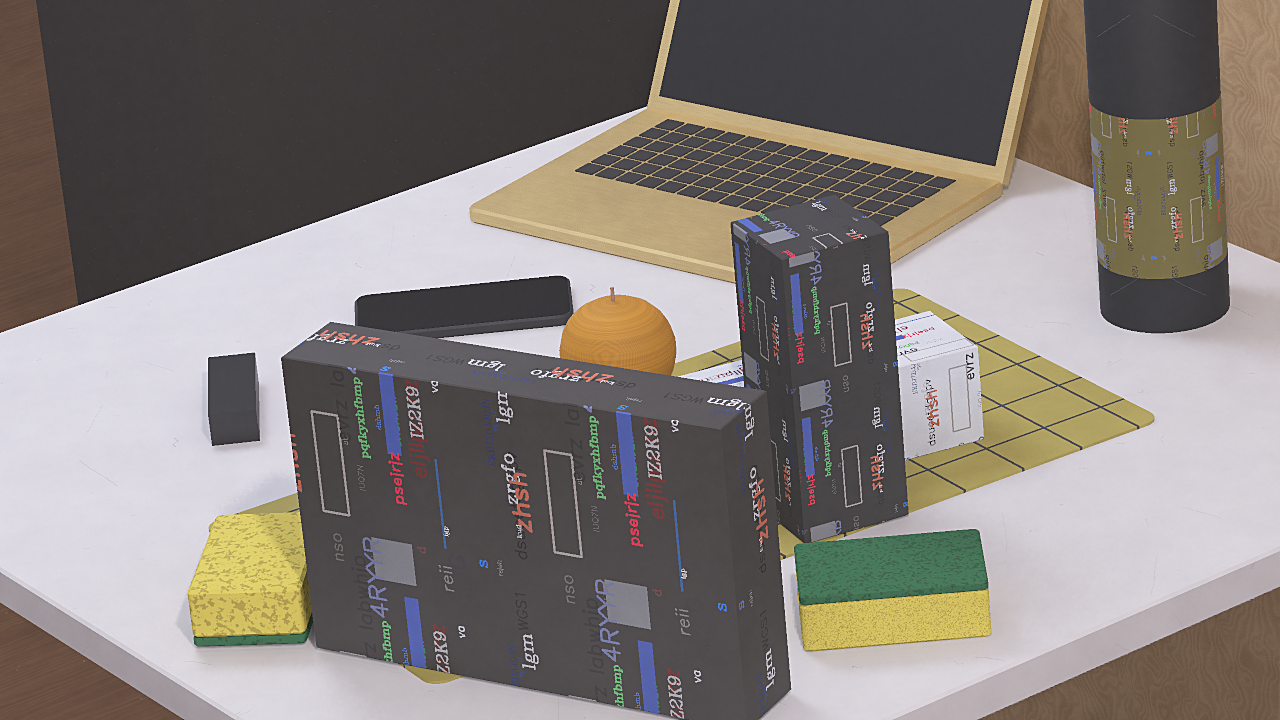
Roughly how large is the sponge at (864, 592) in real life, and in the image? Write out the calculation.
Physical size ≈ 11.4 cm
Endpoints: (798, 598), (987, 582)
Apparent size = √((987 − 798)² + (598 − 582)²) = 190 px
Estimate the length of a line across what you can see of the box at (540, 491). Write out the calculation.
Physical size ≈ 20.6 cm
Endpoints: (510, 684), (562, 358)
Apparent size = √((562 − 510)² + (684 − 358)²) = 330 px
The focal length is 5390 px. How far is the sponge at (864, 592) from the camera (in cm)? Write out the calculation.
Depth = focal length × physical size ÷ apparent size = 5390 × 11.4 ÷ 190 = 323.4 cm
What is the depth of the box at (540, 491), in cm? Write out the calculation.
Depth = focal length × physical size ÷ apparent size = 5390 × 20.6 ÷ 330 = 336.5 cm
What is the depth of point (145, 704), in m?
4.71
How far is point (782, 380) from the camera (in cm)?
334.3
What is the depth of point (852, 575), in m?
3.25
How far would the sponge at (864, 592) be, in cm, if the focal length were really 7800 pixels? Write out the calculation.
Depth = focal length × physical size ÷ apparent size = 7800 × 11.4 ÷ 190 = 468.0 cm
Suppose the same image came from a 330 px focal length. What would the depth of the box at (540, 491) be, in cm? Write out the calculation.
Depth = focal length × physical size ÷ apparent size = 330 × 20.6 ÷ 330 = 20.6 cm
